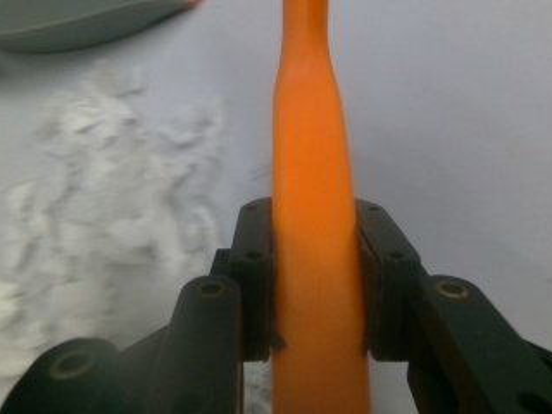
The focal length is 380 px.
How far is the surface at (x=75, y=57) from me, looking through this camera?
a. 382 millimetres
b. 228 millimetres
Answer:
b. 228 millimetres
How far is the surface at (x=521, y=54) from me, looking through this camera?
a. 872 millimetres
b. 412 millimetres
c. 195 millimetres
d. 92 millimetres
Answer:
c. 195 millimetres
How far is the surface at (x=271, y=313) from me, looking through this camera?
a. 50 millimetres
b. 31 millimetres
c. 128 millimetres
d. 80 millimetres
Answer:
d. 80 millimetres
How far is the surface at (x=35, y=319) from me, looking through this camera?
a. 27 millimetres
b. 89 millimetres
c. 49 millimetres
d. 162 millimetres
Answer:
d. 162 millimetres
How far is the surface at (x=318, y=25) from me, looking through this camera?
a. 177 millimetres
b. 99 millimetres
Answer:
b. 99 millimetres
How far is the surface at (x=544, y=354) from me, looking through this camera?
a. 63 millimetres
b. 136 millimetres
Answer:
a. 63 millimetres
